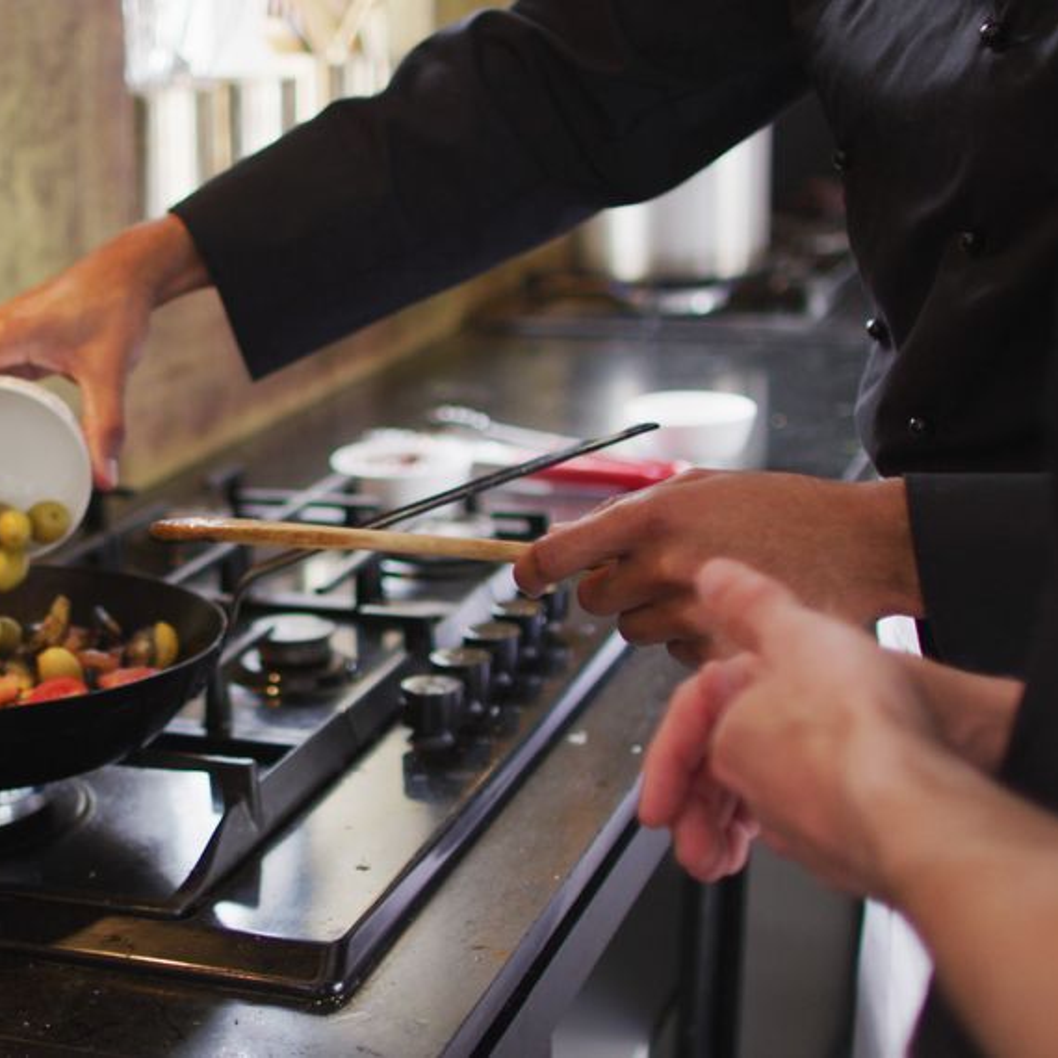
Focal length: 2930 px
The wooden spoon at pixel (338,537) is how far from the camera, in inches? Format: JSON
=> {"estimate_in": 58.7}
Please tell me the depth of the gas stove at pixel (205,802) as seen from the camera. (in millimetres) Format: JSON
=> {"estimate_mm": 1526}
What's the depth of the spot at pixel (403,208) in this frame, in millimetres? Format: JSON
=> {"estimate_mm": 1732}
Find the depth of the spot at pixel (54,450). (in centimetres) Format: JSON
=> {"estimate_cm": 163.1}
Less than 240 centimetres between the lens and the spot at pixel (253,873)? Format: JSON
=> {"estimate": true}
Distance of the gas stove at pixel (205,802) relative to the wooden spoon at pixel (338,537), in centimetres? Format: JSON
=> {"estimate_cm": 15.8}
